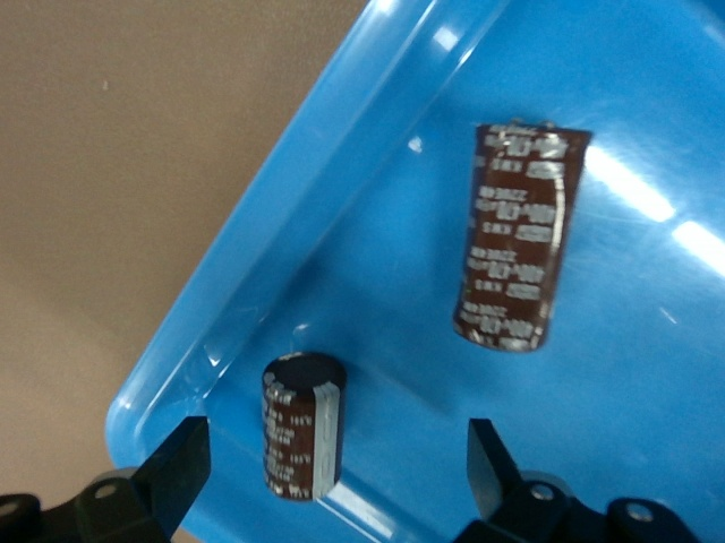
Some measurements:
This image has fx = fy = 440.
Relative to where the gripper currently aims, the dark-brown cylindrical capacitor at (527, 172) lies 0.050 metres right and 0.092 metres up.
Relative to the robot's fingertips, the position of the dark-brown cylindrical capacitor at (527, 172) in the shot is higher.
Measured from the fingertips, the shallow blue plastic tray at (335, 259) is 0.069 metres away.
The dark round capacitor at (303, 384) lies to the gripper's left.
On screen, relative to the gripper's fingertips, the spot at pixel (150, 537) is lower.
